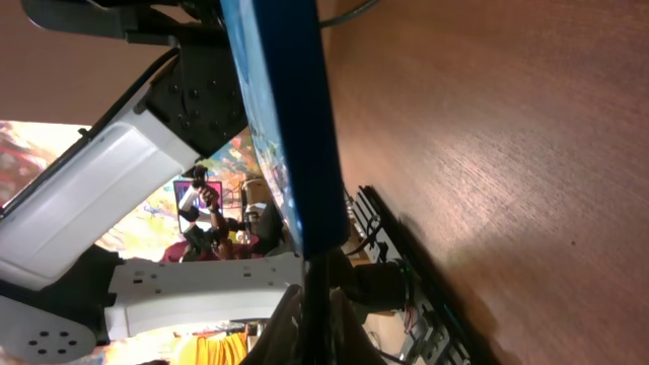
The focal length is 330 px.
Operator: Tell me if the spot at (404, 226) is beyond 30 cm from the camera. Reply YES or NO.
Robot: YES
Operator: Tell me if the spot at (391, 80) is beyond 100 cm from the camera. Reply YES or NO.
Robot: NO
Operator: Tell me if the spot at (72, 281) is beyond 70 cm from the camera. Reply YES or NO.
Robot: NO
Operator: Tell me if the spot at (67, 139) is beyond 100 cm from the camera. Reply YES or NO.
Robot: YES
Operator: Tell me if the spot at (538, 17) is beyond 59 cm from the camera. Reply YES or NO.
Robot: NO
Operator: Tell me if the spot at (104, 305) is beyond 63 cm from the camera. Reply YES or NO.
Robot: NO
